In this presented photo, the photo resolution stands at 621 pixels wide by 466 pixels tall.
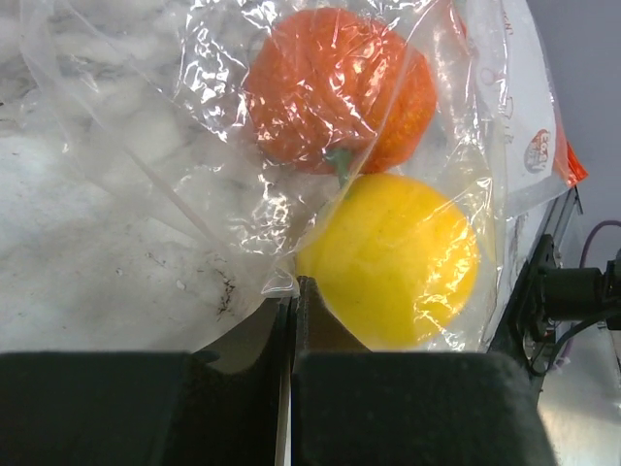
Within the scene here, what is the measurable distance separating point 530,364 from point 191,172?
0.405 metres

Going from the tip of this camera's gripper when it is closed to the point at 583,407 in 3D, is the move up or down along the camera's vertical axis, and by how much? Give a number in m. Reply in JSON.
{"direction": "down", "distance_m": 0.234}

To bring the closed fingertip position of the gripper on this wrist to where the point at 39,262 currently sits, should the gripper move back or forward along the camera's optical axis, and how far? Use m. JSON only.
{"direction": "back", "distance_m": 0.030}

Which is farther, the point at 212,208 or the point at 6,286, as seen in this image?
the point at 212,208

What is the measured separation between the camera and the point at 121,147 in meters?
0.140

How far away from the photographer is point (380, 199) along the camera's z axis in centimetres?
16.3

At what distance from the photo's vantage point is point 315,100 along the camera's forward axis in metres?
0.156

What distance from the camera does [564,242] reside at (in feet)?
1.907

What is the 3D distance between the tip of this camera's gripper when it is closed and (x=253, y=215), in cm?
4.2

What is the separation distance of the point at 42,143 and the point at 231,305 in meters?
0.091

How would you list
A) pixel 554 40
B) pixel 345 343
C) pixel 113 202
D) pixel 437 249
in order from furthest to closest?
pixel 554 40, pixel 437 249, pixel 113 202, pixel 345 343

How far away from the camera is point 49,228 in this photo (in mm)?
122

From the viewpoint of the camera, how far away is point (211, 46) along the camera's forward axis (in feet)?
0.554

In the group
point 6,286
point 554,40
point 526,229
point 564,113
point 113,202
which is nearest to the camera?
point 6,286

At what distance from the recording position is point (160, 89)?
0.153 meters

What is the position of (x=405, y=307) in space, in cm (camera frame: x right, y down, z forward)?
(3.6, 2.7, 15.1)

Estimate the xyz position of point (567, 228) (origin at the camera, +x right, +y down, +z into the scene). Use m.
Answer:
(0.406, -0.015, 0.605)

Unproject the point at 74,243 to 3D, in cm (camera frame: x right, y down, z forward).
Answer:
(-8.0, 0.2, 12.6)

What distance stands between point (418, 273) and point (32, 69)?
0.506 ft

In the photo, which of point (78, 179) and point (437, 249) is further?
point (437, 249)

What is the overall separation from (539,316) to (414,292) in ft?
1.163

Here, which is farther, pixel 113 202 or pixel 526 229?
pixel 526 229

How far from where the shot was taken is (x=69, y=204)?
12.6 centimetres

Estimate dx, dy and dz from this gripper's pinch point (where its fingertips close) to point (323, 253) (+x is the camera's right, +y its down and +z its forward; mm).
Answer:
(11, -12, 11)

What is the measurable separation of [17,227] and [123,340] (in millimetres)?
49

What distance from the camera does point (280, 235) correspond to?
0.571 ft

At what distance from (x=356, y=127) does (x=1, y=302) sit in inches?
5.44
